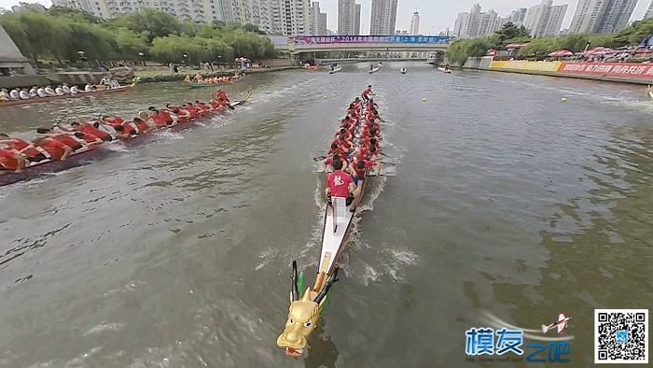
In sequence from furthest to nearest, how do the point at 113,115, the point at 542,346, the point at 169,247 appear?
1. the point at 113,115
2. the point at 169,247
3. the point at 542,346

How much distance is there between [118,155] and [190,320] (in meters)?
12.0

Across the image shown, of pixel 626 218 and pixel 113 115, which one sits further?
pixel 113 115

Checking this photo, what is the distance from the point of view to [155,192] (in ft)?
35.3

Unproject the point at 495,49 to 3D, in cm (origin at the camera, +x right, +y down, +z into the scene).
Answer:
(4471, -3560, 7750)

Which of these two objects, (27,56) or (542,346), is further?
(27,56)

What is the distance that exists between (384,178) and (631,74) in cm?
4144

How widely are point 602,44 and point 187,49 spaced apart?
8623 cm

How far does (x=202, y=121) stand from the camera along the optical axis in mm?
20469

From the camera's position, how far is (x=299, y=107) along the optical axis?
89.4 feet

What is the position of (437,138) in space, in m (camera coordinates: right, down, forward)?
(6.39, -2.61, 16.95)

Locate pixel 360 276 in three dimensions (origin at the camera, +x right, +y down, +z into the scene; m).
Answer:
(0.78, 2.13, 6.73)

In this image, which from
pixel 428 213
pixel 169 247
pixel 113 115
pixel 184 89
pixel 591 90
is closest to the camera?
pixel 169 247

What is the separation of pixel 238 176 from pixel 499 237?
9.51 m

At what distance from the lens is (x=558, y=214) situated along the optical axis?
905cm

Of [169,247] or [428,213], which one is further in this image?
[428,213]

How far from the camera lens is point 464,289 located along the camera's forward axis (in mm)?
6418

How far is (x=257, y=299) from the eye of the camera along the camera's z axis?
615 centimetres

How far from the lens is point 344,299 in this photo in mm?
6125

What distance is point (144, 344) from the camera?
17.3 ft

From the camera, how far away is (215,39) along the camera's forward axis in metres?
76.7

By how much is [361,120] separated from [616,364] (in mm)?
16960

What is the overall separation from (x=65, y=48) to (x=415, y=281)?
6287 centimetres
